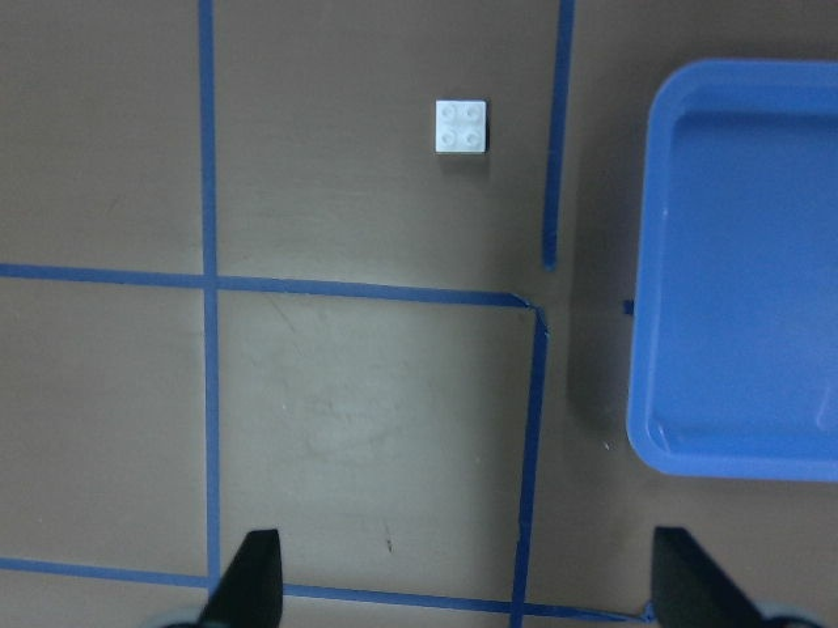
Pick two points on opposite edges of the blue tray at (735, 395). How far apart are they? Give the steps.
Actual size ~ 23.7 cm
Edge pixels: (732, 60), (732, 476)
Size in the image = 476 - 60 = 416 px
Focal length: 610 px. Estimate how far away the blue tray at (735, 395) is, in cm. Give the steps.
Depth = focal length * actual size / size in the image = 610 * 23.7 / 416 = 34.8 cm
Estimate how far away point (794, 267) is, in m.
0.36
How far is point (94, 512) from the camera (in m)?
0.42
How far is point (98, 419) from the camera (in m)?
0.40
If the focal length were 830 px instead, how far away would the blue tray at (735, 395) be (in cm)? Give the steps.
Depth = focal length * actual size / size in the image = 830 * 23.7 / 416 = 47.3 cm
